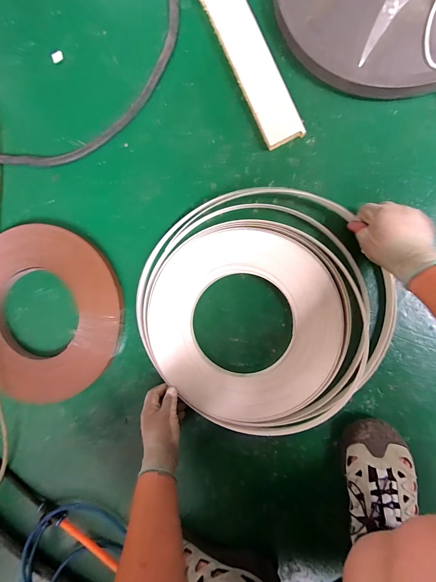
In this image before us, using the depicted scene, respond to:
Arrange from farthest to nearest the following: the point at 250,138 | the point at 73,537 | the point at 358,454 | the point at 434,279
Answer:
1. the point at 73,537
2. the point at 250,138
3. the point at 358,454
4. the point at 434,279

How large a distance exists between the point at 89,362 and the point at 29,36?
0.738 metres

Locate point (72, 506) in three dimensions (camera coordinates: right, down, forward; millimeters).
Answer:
(-327, 485, 604)

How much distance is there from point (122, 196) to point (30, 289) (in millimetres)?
292

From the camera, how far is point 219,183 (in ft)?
1.753

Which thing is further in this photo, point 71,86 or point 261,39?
point 71,86

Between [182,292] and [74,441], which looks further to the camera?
[74,441]

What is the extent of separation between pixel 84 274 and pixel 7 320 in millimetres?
212

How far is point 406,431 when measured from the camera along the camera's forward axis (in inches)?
19.27

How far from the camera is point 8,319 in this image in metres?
0.604

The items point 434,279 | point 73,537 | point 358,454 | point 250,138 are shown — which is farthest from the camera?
point 73,537

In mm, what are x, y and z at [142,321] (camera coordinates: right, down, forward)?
(-152, 61, 540)

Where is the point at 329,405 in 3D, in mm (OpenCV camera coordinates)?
(201, 205, 482)

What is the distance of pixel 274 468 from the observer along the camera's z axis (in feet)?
1.738

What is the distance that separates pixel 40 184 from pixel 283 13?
57.9 centimetres

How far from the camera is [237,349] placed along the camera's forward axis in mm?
530

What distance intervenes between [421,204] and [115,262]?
0.594m

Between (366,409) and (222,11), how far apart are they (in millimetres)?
793

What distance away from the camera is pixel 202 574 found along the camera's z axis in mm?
483

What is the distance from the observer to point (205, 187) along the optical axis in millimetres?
539

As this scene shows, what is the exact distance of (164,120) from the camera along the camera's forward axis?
0.542 metres

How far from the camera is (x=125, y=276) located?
1.877 feet

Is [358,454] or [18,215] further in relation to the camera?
[18,215]
